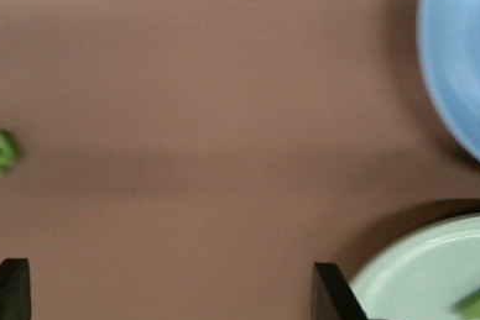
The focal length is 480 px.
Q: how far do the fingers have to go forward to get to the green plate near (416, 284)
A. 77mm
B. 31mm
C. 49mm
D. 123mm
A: D
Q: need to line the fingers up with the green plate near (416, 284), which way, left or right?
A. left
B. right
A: B
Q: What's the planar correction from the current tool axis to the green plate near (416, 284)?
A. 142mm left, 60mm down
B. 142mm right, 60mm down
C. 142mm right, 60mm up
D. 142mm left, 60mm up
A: B
